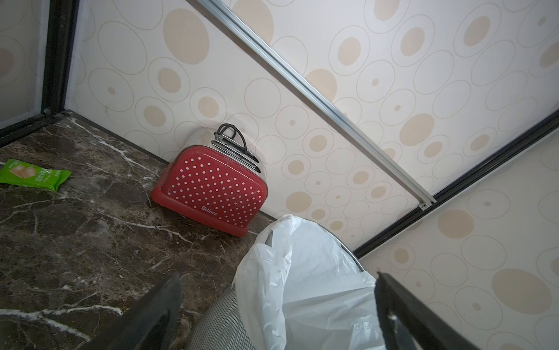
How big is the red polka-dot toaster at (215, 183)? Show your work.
Actual span ≈ 27.3 cm
Edges: (195, 220), (242, 134)
Span in pixels = √((242 − 195)² + (220 − 134)²) = 98 px
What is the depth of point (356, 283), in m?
0.353
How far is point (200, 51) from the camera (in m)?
0.486
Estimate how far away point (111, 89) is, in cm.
51.9
